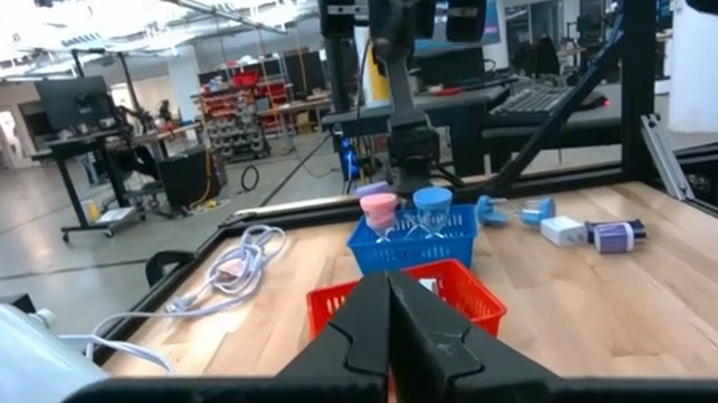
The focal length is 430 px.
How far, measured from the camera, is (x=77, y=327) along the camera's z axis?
234.5 cm

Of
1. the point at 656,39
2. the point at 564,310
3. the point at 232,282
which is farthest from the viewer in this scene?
the point at 656,39

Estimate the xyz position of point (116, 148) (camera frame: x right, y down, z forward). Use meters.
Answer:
(-2.259, -0.495, 3.959)

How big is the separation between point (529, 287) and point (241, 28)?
5.149m

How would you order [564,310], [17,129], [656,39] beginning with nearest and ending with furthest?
[564,310]
[656,39]
[17,129]

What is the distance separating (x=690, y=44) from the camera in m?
3.463

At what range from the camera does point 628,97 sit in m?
0.686

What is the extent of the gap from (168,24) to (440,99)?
4663 mm

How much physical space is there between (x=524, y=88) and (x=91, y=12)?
497.1 centimetres

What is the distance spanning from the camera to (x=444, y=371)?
0.063 m

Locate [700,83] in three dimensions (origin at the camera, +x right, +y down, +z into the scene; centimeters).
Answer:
(271.6, -94.3, 348.1)

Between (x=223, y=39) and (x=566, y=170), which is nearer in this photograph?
(x=566, y=170)

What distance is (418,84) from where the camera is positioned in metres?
1.309

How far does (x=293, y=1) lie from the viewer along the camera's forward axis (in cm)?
489.9

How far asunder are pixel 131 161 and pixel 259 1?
2.227 meters

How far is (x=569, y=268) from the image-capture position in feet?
1.591

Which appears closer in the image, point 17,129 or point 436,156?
point 436,156

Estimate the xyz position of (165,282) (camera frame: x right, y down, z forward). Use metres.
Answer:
(-0.273, 0.115, 0.599)

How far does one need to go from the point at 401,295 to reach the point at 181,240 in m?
3.704

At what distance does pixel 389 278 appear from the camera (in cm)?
9.9

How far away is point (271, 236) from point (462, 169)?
1.881 feet

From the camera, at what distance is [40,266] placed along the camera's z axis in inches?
134.45

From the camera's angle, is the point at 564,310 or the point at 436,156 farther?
the point at 436,156
